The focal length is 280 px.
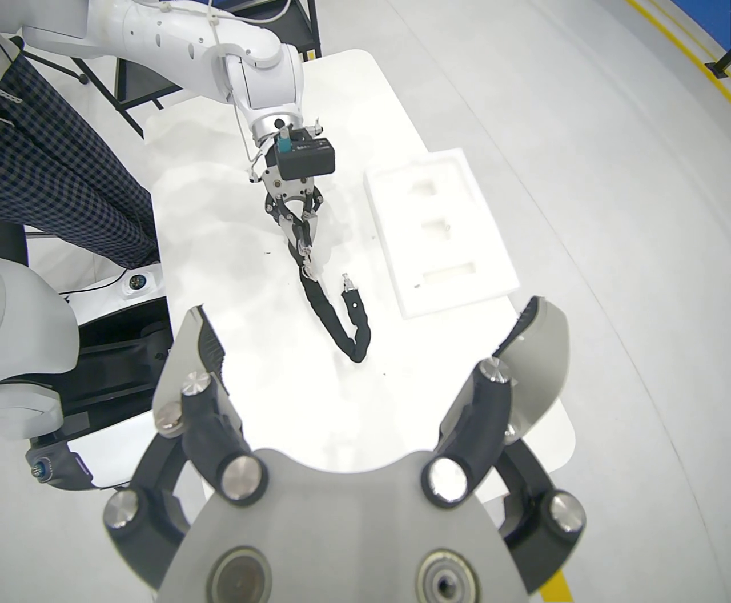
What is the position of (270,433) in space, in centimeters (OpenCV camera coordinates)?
(-13.9, 23.5, 45.0)

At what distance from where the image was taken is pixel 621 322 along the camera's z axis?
1.058 metres

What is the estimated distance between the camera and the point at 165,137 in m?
0.618

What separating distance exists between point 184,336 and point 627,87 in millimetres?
2480

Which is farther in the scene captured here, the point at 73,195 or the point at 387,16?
the point at 387,16

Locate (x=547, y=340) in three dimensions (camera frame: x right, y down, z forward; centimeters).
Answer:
(6.0, 1.5, 8.3)

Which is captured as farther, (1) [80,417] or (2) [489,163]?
(2) [489,163]

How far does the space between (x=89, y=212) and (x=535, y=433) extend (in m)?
1.221

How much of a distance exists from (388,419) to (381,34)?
84.56 inches

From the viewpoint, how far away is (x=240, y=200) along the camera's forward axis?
22.36 inches

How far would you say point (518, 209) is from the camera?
122.5cm

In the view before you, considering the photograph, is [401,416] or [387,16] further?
[387,16]

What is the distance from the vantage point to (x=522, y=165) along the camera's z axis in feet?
4.231

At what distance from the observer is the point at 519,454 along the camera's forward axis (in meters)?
0.078

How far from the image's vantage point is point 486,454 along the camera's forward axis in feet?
0.211

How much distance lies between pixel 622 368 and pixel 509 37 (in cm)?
196.7

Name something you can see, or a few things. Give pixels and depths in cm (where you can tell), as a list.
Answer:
- white foam tray (441, 228): 51.1 cm
- black fabric-covered chain lock (337, 326)
- silver key (308, 269): 43.9 cm

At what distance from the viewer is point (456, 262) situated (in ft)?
1.600
